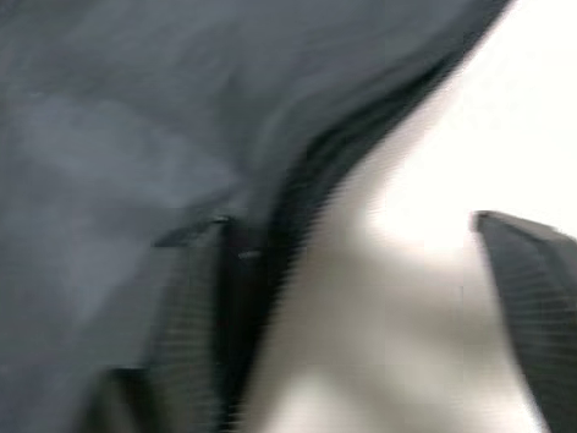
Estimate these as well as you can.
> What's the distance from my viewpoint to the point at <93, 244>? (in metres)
0.127 metres.
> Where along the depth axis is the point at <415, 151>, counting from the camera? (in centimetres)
12.8 centimetres, roughly.
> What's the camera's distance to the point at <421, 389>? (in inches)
I'd say 4.7 inches.
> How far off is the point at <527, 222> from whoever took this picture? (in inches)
3.8 inches.
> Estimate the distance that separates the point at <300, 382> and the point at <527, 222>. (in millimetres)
About 66 millimetres.
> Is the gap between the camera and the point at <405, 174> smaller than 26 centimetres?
Yes
